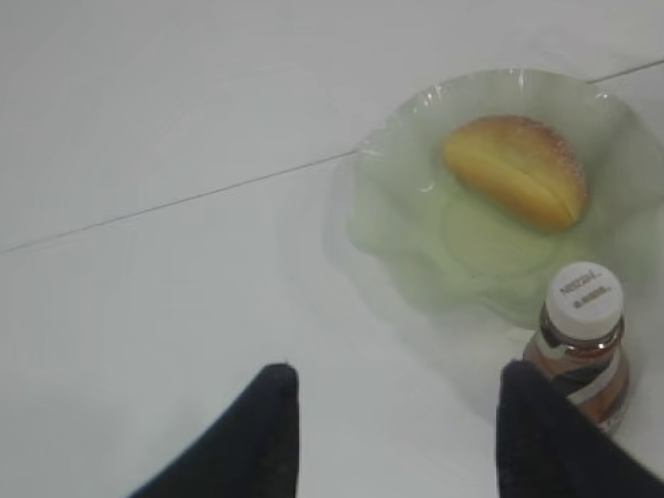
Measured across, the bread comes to 2.5 in.
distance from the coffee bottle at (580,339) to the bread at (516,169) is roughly 7.4 in
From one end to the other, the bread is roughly 4.2 in.
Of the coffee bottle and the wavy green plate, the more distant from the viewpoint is the wavy green plate.
